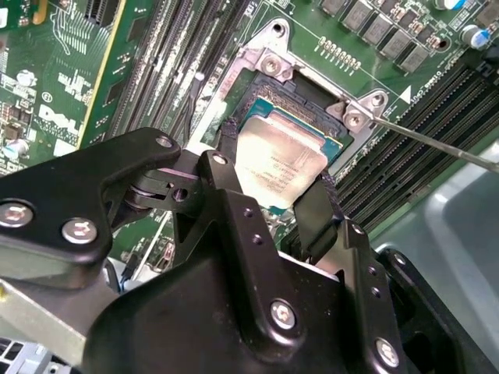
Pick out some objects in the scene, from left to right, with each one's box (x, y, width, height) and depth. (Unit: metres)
- green motherboard: [0, 0, 499, 268], 0.147 m
- thin metal rod: [132, 211, 40, 69], 0.198 m
- metal CPU socket bracket: [191, 18, 197, 132], 0.131 m
- thin metal rod: [373, 117, 126, 57], 0.100 m

